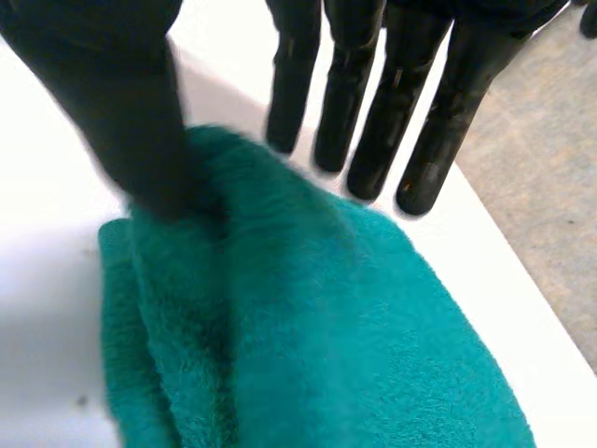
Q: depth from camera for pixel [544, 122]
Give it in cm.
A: 67.9 centimetres
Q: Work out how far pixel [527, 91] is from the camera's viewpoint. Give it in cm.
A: 71.8 centimetres
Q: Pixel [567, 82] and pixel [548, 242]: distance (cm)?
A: 29.9 centimetres
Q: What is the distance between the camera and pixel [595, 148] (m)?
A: 0.607 metres
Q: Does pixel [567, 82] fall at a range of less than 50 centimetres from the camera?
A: no
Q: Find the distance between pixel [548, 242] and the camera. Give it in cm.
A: 62.5 centimetres
